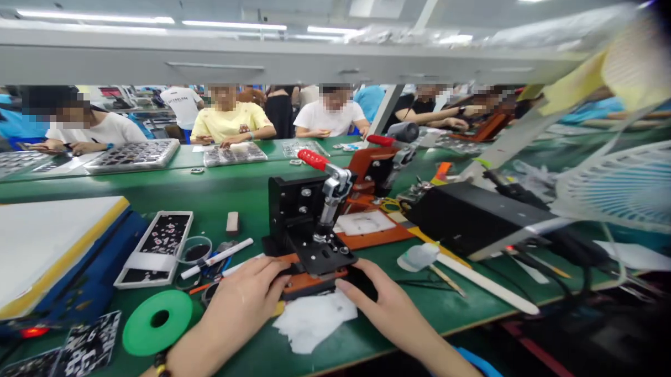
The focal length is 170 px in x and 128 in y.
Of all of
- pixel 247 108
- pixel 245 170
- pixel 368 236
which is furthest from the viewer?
pixel 247 108

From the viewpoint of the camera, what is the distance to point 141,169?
1.551 feet

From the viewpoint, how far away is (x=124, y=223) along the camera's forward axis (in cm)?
21.2

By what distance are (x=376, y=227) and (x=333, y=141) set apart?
2.861ft

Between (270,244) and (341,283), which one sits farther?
(270,244)

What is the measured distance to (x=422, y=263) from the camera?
1.244ft

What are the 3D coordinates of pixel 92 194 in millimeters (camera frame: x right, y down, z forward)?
(-778, 28, 335)

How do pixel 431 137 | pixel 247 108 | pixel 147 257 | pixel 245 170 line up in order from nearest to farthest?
pixel 147 257, pixel 245 170, pixel 247 108, pixel 431 137

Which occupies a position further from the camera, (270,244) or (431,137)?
(431,137)

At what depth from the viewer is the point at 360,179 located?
36.7cm

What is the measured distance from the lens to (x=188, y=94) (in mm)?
1555

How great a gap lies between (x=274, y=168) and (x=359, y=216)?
42.5 centimetres

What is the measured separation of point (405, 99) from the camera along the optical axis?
1.411m

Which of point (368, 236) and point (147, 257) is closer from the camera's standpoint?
point (147, 257)

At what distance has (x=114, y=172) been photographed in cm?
42.9

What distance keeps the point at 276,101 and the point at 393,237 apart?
207.4 centimetres

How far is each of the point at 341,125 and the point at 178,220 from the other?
1.279 metres

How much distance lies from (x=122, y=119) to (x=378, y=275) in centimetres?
129.9

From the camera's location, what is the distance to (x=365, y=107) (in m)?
2.878

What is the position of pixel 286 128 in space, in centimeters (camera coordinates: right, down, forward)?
(-56.7, -98.0, 203.3)

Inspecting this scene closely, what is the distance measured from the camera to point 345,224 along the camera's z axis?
0.425 meters

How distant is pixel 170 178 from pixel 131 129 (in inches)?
23.21

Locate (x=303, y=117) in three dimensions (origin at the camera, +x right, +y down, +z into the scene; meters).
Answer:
(-0.212, -0.647, 1.176)
